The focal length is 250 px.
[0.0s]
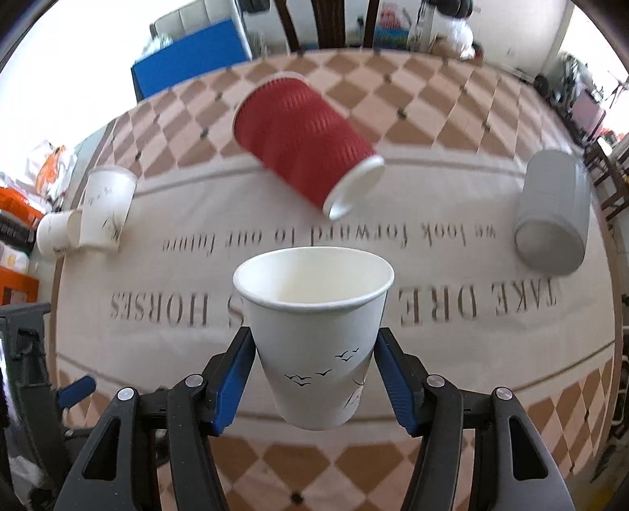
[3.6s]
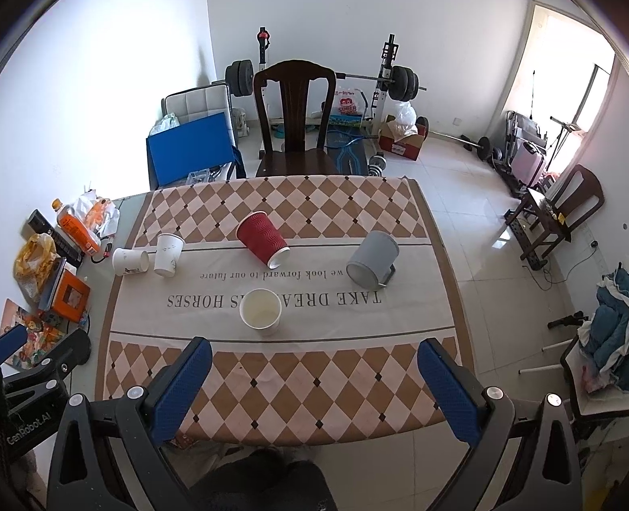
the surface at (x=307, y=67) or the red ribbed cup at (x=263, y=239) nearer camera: the red ribbed cup at (x=263, y=239)
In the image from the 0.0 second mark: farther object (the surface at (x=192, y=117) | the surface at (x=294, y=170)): the surface at (x=192, y=117)
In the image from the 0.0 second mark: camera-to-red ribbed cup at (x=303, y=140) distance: 16 centimetres
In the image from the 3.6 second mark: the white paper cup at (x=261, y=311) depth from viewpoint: 49 centimetres
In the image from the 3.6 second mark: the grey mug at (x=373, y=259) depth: 49 centimetres
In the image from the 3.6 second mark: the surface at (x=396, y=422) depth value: 38 centimetres
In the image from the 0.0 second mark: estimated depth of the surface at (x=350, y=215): 21 centimetres
